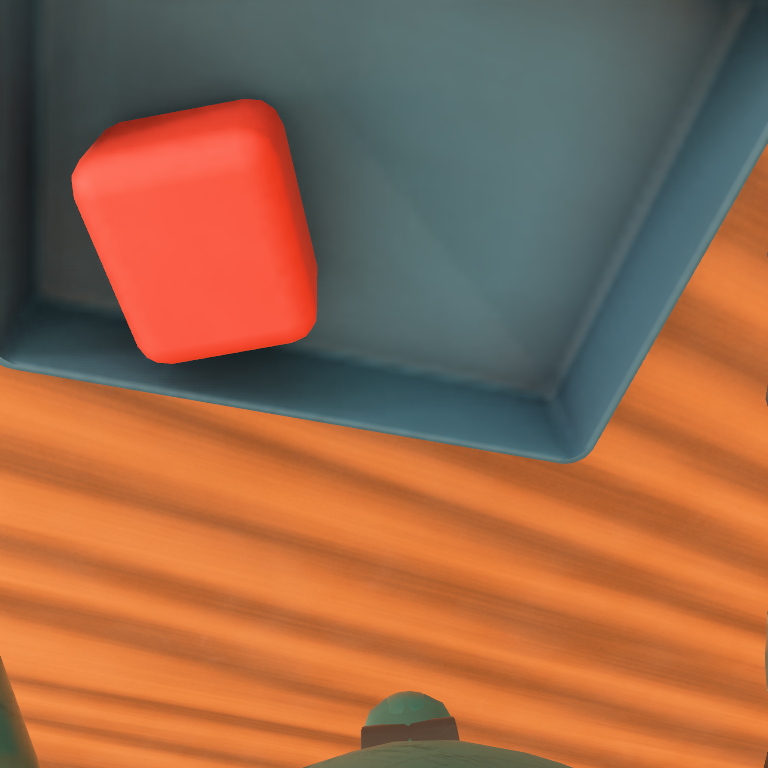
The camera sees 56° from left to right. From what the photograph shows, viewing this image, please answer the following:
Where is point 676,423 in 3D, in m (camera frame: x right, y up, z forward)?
(0.135, -0.018, 0.331)

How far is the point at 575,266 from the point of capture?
27.6cm

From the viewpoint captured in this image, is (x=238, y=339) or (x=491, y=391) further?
(x=491, y=391)

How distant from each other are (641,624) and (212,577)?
24.8 cm

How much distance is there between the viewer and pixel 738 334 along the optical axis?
11.99 inches

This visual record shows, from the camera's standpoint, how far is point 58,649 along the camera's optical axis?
0.393 meters

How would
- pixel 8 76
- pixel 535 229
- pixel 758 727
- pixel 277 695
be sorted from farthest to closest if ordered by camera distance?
pixel 758 727, pixel 277 695, pixel 535 229, pixel 8 76

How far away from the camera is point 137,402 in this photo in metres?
0.302

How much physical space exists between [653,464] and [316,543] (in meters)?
0.170

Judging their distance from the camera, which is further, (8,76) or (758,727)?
(758,727)

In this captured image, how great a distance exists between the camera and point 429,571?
378 mm

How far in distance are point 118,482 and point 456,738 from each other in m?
0.224

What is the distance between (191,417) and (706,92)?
23.2cm

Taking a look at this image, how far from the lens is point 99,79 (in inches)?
8.86

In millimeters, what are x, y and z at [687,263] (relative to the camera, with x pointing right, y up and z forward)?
(99, 39, 233)

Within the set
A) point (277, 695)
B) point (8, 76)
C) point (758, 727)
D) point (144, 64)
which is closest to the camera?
point (8, 76)

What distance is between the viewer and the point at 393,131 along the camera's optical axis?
0.791ft

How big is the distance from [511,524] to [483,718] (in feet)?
0.589

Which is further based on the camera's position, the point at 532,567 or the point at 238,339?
the point at 532,567

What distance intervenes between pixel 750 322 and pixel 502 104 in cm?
14.7

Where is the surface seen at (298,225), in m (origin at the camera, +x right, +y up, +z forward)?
(-0.026, 0.049, 0.220)

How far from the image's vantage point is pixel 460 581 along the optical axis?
15.14 inches

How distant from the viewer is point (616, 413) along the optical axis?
32.5cm
